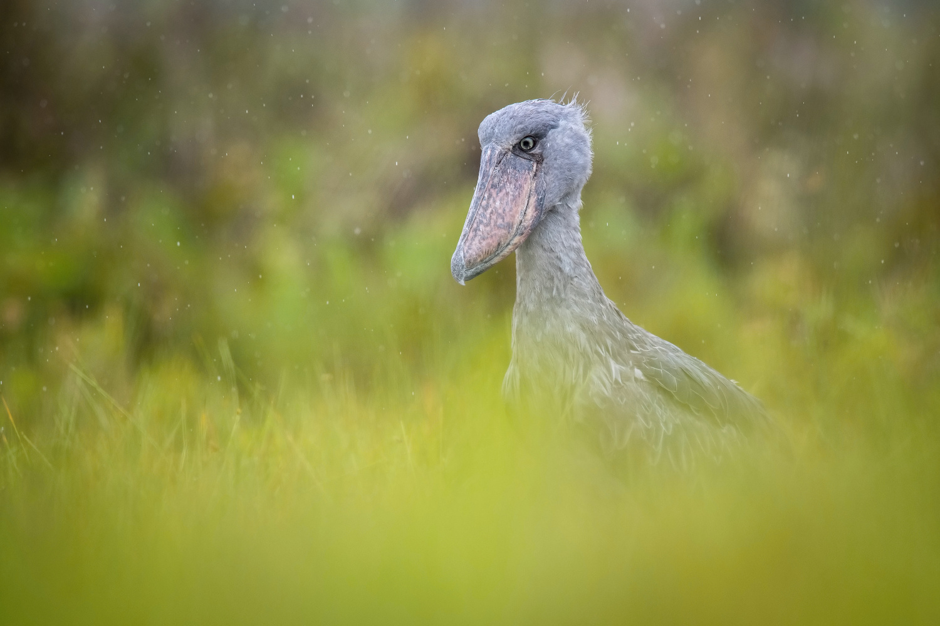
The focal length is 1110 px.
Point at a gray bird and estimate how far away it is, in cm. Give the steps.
Pixel: (574, 300)
Endpoints: (481, 125), (678, 462)
Apparent span = sqrt((678 - 481)**2 + (462 - 125)**2) = 390 px
Actual span ~ 62.0 cm
Depth = focal length * actual span / apparent span = 1110 * 62.0 / 390 = 176.5 cm
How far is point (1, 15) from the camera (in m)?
2.022
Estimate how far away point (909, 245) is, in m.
1.988
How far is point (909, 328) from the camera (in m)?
1.848
